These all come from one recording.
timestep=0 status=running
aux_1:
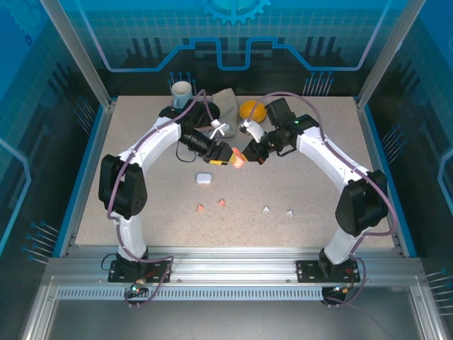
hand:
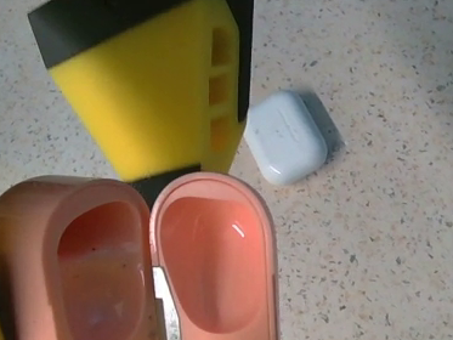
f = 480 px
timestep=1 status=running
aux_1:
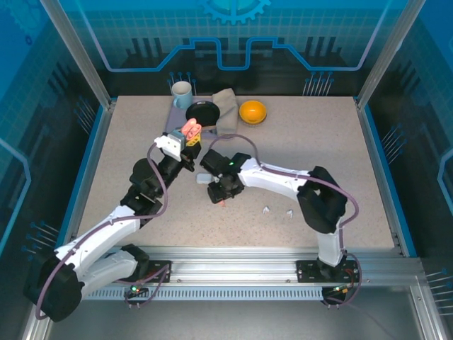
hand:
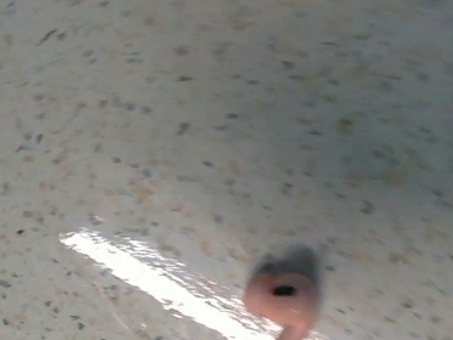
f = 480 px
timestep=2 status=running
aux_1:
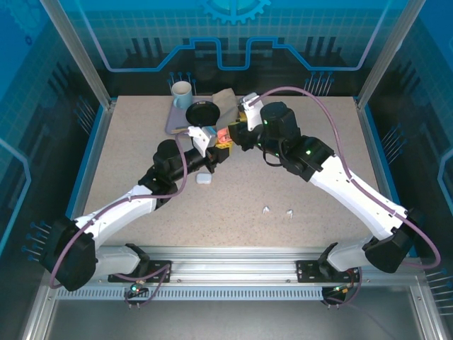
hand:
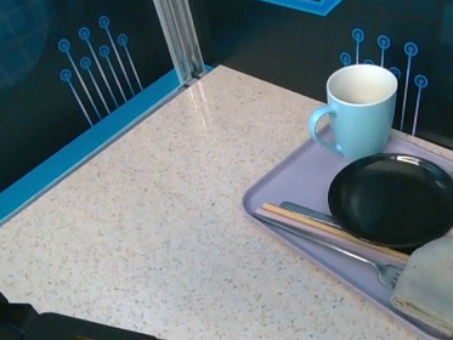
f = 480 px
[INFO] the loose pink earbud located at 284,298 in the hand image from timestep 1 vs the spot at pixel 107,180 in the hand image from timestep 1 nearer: loose pink earbud located at 284,298 in the hand image from timestep 1
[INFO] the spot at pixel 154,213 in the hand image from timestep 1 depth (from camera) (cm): 14.9
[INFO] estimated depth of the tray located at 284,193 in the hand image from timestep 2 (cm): 59.7
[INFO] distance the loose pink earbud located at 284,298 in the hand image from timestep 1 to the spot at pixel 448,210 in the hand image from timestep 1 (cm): 5.3
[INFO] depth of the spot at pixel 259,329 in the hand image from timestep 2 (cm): 47.6
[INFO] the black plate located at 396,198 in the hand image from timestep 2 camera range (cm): 54.4
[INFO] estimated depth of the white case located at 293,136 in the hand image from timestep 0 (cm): 29.2
